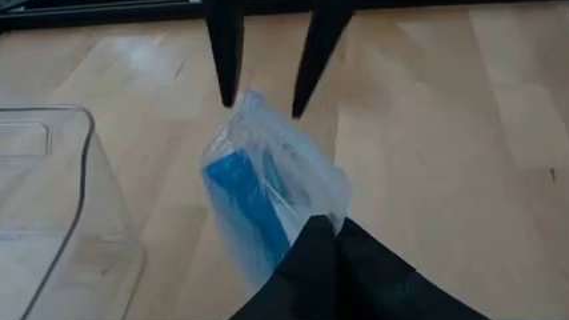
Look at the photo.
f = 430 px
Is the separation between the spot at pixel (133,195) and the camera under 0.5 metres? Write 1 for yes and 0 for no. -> 1
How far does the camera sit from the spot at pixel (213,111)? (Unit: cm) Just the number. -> 39.6
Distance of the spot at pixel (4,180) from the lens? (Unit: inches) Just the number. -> 14.5
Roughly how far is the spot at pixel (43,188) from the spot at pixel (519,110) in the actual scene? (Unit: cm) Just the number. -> 39.1
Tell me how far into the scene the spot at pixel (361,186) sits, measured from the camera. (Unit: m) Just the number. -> 0.308
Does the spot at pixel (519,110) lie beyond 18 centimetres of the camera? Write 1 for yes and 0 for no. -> 1
